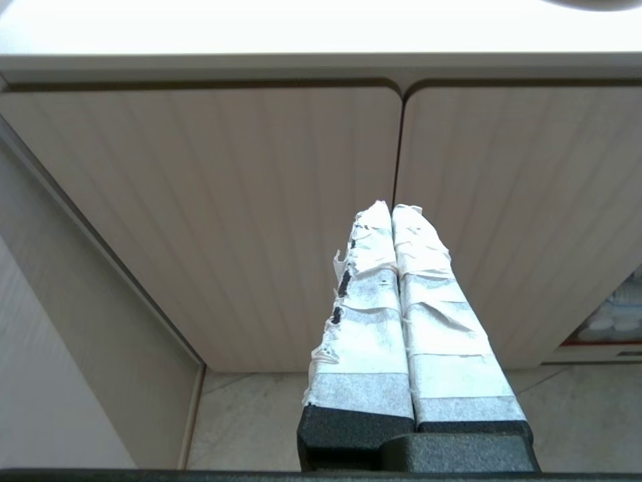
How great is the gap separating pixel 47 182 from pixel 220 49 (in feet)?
1.145

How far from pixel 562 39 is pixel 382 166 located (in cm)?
21.6

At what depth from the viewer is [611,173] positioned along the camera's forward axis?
0.501 m

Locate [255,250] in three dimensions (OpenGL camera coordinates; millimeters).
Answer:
(-95, -13, -666)

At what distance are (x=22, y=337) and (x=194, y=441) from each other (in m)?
0.640

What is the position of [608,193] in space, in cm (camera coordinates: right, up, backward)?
(36.7, 6.1, -52.8)

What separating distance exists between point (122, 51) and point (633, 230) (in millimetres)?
673

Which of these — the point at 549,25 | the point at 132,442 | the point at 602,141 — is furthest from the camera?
the point at 132,442

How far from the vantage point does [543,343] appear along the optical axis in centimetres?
94.3

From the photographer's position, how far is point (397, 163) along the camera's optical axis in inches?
20.02

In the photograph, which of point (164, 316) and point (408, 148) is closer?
point (408, 148)

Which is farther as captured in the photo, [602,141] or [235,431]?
[235,431]

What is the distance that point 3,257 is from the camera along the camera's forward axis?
1.795 feet

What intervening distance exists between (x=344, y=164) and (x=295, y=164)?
5.7 centimetres

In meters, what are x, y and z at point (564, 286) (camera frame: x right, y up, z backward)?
(0.426, -0.078, -0.727)

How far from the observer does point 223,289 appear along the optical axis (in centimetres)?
77.6

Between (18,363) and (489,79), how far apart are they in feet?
2.101

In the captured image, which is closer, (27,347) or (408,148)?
(408,148)

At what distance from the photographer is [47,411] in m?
0.618

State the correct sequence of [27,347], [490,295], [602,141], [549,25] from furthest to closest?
[490,295]
[27,347]
[602,141]
[549,25]

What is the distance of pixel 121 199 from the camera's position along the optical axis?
582mm

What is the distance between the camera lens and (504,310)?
811mm

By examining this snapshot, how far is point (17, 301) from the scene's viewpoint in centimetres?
56.7
